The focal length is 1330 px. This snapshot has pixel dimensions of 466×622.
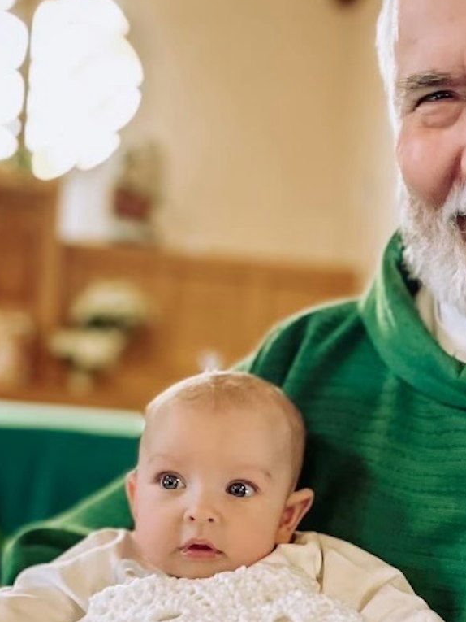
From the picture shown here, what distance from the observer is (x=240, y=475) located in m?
1.53

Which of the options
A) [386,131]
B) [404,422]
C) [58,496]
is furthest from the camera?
[386,131]

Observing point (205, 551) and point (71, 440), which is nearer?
point (205, 551)

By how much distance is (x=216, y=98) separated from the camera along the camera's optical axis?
8818 millimetres

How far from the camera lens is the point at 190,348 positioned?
27.1 feet

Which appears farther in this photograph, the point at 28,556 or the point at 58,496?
the point at 58,496

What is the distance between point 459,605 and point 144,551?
1.22 ft

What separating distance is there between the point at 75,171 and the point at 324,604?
7252mm

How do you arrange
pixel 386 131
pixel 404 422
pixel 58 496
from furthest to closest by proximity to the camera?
pixel 386 131 > pixel 58 496 > pixel 404 422

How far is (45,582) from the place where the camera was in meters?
1.56

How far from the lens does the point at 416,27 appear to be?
5.26 ft

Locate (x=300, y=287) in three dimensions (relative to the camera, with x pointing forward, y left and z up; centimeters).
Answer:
(844, -43, 15)

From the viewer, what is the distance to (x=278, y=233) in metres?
8.89

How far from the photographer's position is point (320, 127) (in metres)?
8.98

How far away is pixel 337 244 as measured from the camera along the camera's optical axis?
351 inches

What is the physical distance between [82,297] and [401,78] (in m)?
6.57

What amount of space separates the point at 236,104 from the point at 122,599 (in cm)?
762

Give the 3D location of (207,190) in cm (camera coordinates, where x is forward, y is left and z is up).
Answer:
(877, 17, 78)

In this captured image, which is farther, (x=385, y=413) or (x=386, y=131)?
(x=386, y=131)

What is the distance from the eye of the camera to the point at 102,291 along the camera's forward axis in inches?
316

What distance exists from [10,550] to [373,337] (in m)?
0.58

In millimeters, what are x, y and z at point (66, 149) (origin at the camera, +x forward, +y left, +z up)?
(8460, 1043, 1004)

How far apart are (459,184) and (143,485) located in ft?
1.69
